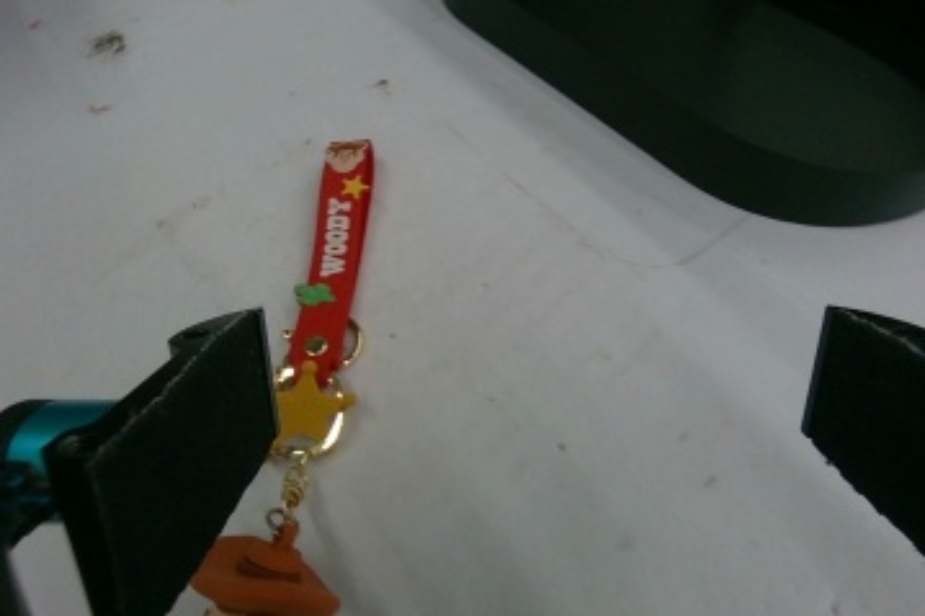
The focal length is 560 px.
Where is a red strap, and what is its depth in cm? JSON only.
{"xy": [325, 295], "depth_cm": 19.6}
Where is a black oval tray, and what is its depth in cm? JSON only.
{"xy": [823, 106], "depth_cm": 25.1}
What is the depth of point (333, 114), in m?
0.26
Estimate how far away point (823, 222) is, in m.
0.21
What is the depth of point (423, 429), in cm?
17.6
